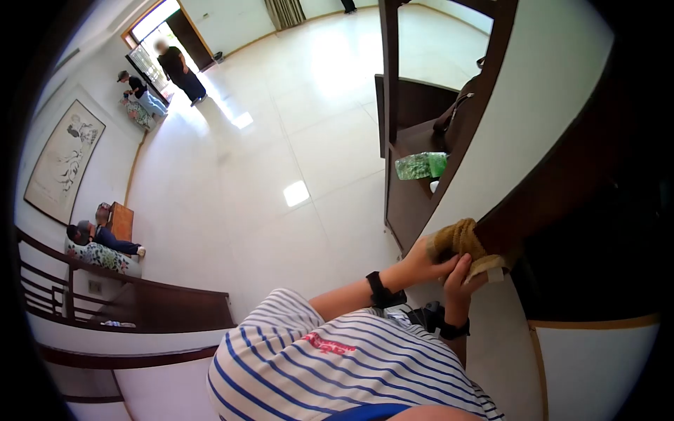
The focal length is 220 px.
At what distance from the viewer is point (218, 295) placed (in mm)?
1380

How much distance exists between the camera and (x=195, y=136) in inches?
103.39

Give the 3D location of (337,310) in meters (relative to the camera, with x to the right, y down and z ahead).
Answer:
(-0.011, 0.148, 0.358)

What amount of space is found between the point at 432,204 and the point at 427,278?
0.298 m

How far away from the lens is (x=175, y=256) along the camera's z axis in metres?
1.655

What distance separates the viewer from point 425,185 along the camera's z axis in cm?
57.9

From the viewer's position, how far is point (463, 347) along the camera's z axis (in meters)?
0.336

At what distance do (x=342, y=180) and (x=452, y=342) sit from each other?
1383 millimetres

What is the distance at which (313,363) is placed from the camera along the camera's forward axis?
0.177 m

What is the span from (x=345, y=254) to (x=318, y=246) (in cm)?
20.7

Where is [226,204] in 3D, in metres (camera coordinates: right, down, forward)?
(-1.076, -0.192, 1.768)

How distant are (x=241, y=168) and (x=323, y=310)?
1.920 metres

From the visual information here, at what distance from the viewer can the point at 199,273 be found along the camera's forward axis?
1.561 metres

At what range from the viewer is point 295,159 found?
177.3cm

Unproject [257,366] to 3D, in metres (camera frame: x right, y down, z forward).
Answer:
(-0.072, 0.118, 0.142)

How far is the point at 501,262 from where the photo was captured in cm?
22.3

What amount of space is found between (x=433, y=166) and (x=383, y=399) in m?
0.585
